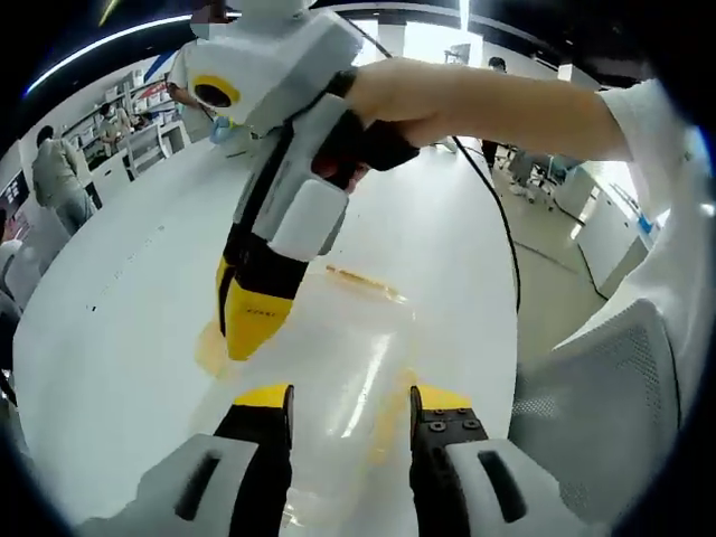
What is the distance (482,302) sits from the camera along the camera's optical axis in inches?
10.53

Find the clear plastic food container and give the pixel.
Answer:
[335, 358]

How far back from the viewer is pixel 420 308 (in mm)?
259

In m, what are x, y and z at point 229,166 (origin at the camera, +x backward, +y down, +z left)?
(-0.532, -0.302, 0.340)

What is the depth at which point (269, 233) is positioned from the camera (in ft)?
0.28

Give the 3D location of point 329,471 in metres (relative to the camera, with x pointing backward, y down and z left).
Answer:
(-0.145, 0.160, 0.020)

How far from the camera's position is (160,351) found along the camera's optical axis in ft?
0.64

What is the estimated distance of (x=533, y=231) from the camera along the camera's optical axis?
70.09 inches

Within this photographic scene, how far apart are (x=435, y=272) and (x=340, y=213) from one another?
0.24 metres

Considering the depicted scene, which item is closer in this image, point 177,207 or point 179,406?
point 179,406

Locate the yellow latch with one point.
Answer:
(210, 348)

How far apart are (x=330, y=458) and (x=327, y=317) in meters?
0.14

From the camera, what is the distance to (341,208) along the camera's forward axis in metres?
0.09

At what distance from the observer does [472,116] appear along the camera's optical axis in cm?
9.2

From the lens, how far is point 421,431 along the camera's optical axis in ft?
0.23

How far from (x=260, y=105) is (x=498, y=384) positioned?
0.30 m

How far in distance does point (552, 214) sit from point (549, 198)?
348 millimetres

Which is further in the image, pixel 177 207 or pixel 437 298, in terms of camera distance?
pixel 177 207

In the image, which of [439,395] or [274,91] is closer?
[274,91]
